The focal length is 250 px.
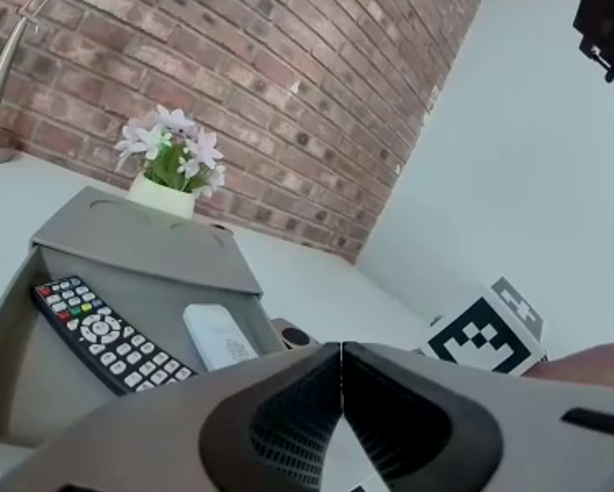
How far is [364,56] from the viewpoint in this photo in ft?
1.99

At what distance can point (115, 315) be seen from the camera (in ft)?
0.59

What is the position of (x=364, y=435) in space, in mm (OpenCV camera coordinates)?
(23, 85, 95)

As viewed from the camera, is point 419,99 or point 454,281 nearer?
point 454,281

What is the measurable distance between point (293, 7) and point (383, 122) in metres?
0.46

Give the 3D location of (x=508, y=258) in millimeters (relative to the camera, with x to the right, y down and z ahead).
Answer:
(591, 48, 592)

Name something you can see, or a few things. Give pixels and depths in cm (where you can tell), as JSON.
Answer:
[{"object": "white remote", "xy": [220, 337], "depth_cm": 22.3}, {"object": "black remote", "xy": [110, 337]}]

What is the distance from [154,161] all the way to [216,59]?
0.992ft

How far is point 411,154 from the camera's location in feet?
2.87

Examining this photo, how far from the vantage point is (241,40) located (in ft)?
1.50

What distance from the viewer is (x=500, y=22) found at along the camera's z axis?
2.018ft

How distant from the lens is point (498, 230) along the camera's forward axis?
0.62 m

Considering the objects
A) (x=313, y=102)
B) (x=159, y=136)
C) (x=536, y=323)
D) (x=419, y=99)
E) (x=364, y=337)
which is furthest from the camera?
(x=419, y=99)

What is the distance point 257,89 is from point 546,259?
2.958 feet

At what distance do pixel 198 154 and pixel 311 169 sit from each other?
0.39 m

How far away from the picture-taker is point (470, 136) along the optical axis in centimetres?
71.2

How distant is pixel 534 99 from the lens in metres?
0.55

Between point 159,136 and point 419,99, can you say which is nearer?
point 159,136
